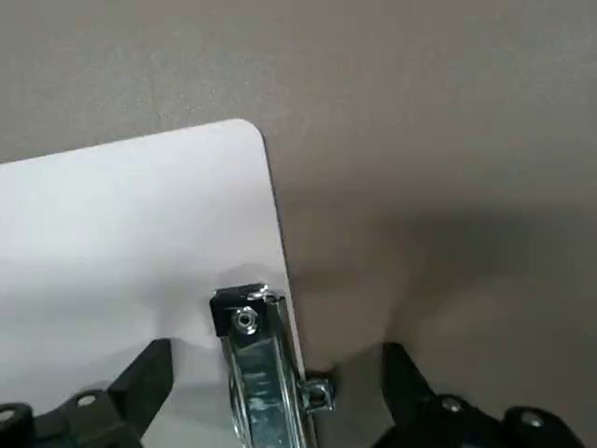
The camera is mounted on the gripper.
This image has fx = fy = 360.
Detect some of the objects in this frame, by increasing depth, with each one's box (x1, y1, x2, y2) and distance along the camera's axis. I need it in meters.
1. metal clamp: [210, 284, 334, 448]; 0.132 m
2. white board: [0, 119, 288, 448]; 0.141 m

